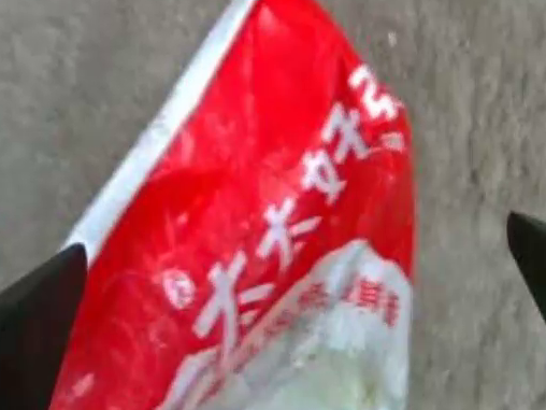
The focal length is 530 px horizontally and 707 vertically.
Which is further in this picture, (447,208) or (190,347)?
(447,208)

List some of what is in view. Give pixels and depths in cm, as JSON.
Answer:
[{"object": "red-and-white wrapper", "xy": [246, 278], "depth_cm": 15.2}]

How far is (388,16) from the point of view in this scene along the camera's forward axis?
17.8 centimetres

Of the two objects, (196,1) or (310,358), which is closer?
(310,358)

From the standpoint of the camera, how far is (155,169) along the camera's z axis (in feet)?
0.491

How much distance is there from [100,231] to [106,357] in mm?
27

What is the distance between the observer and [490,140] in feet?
0.592

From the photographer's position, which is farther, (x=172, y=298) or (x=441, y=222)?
(x=441, y=222)

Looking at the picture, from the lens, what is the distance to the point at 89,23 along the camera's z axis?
16.6 centimetres

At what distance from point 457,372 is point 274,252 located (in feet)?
0.232

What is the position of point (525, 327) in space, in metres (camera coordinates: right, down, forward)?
(0.084, 0.031, 0.179)

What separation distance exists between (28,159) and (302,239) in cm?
8.7

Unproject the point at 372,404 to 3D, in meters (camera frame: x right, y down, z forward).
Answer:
(0.029, 0.044, 0.158)

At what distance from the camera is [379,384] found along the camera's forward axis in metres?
0.156

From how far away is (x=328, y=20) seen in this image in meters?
0.160

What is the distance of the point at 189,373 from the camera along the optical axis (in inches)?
5.90

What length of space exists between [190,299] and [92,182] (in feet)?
0.143

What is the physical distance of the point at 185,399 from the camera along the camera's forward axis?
150 millimetres
